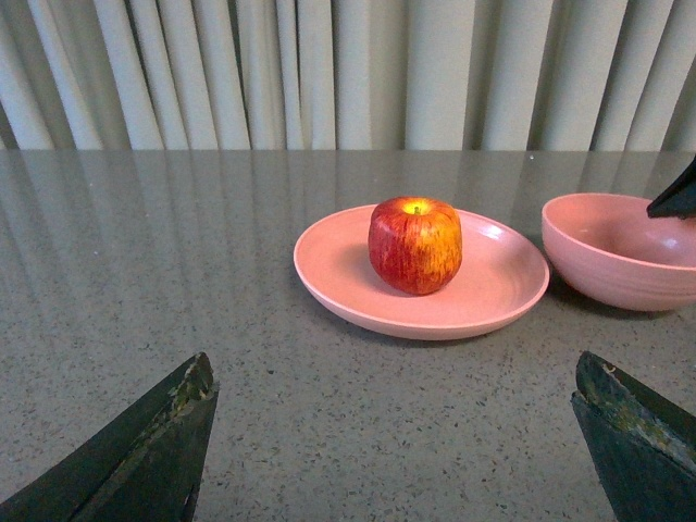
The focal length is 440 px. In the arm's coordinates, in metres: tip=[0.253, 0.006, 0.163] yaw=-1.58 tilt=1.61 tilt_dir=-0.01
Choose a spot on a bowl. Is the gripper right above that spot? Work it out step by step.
Bowl: pixel (620, 273)
Spot straight below the gripper: below the picture
Offset right in the picture ≈ 0.172 m
Offset up in the picture ≈ 0.171 m
Picture right, in the arm's axes = (cos(yaw), sin(yaw)) = (cos(-1.58), sin(-1.58)) = (-0.009, -1.000)
Picture up, in the arm's axes = (-sin(yaw), cos(yaw)) = (1.000, -0.009)
Move = offset right × picture right + offset up × picture up = 0.172 × (-0.009, -1.000) + 0.171 × (1.000, -0.009) = (0.169, -0.174) m
Target = tip + move = (0.253, 0.006) + (0.169, -0.174) = (0.422, -0.168) m
Distance to move = √(0.169² + (-0.174)²) = 0.243 m
Lined up (within 0.02 m)? 0.243 ≥ 0.02, so no
